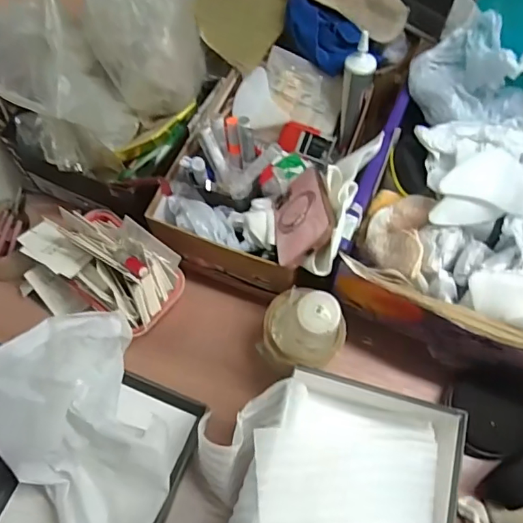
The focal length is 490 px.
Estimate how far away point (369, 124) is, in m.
0.545
